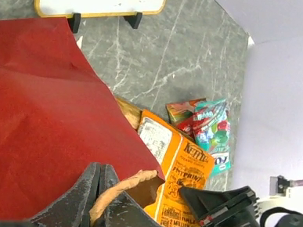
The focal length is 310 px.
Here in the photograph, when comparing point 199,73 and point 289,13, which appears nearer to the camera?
point 199,73

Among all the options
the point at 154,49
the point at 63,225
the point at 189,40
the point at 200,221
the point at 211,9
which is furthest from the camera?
the point at 211,9

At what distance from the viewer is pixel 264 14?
35.34 inches

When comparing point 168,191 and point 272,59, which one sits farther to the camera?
point 272,59

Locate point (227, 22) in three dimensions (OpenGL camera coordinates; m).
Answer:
(0.211, 0.256, -0.910)

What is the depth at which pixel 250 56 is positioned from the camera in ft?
3.446

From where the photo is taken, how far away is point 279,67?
0.980 m

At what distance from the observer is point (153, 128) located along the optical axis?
0.578 m

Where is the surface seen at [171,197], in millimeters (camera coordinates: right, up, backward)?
(36, -151, -550)

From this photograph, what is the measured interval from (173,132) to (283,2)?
0.493m

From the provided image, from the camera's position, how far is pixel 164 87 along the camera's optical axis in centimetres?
68.9

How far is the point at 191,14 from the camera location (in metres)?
0.773

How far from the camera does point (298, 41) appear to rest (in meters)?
0.965

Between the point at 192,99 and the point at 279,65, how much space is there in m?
0.374

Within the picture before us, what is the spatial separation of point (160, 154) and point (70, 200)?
18.58 inches

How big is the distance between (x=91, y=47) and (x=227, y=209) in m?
0.349

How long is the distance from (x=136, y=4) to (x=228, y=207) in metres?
0.385

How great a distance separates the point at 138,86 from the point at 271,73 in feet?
1.768

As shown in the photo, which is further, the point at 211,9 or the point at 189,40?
the point at 211,9

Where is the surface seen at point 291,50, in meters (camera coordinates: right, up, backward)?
(0.411, 0.185, -0.971)

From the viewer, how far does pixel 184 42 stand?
749mm

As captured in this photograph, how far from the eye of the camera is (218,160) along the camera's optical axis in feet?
2.256

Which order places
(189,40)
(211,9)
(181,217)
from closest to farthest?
(181,217)
(189,40)
(211,9)
